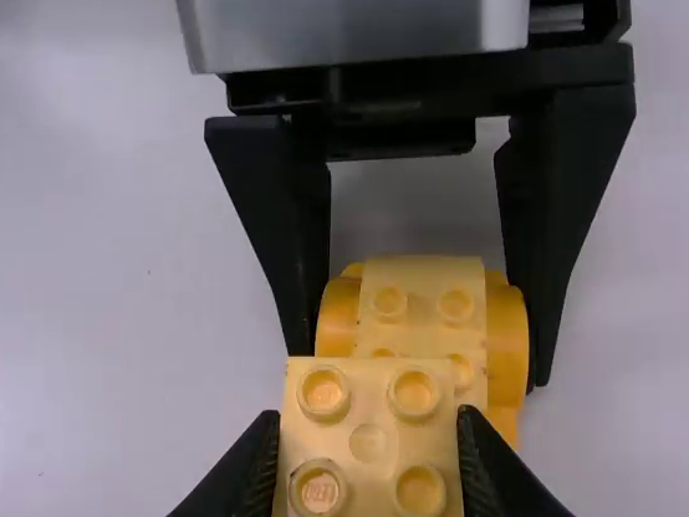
| depth reading for the spot at pixel 295,4 | 3.1 inches |
| depth of the spot at pixel 337,91 | 4.4 inches |
| sensor-to-spot at pixel 675,261 distance | 6.4 inches |
